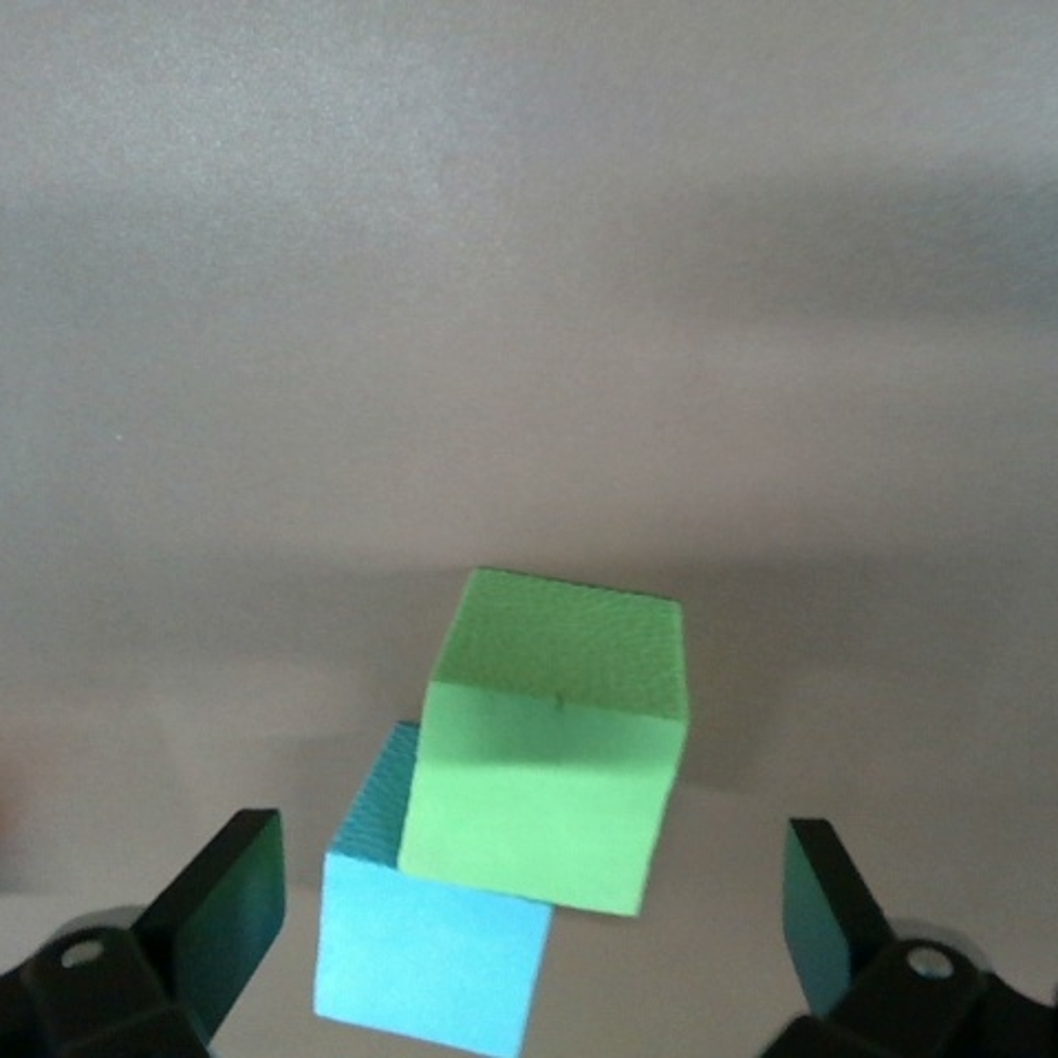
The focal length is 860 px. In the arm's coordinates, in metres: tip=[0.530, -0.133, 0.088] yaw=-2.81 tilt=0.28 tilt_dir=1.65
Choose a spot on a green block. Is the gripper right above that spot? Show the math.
Green block: pixel (554, 726)
Where the gripper would land: (553, 755)
Gap right in the picture ~ 0.000 m
Gap up in the picture ~ 0.007 m
Picture right, in the arm's axes = (cos(yaw), sin(yaw)) = (cos(-2.81), sin(-2.81)) = (-0.946, -0.326)
Picture up, in the arm's axes = (-sin(yaw), cos(yaw)) = (0.326, -0.946)
Move = gap right * picture right + gap up * picture up = 0.000 * (-0.946, -0.326) + 0.007 * (0.326, -0.946) = (0.002, -0.007) m
Target = tip + move = (0.530, -0.133) + (0.002, -0.007) = (0.532, -0.140) m
Length of the move = sqrt(0.002**2 + (-0.007)**2) = 0.007 m
Lined up (within 0.02 m)? 0.007 < 0.02, so yes
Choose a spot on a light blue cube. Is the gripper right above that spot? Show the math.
Light blue cube: pixel (428, 959)
Where the gripper would land: (553, 755)
Gap right in the picture ~ -0.037 m
Gap up in the picture ~ -0.068 m
Picture right, in the arm's axes = (cos(yaw), sin(yaw)) = (cos(-2.81), sin(-2.81)) = (-0.946, -0.326)
Picture up, in the arm's axes = (-sin(yaw), cos(yaw)) = (0.326, -0.946)
Move = gap right * picture right + gap up * picture up = -0.037 * (-0.946, -0.326) + (-0.068) * (0.326, -0.946) = (0.013, 0.076) m
Target = tip + move = (0.530, -0.133) + (0.013, 0.076) = (0.543, -0.057) m
Length of the move = sqrt(0.013**2 + 0.076**2) = 0.077 m
Lined up (within 0.02 m)? 0.077 >= 0.02, so no
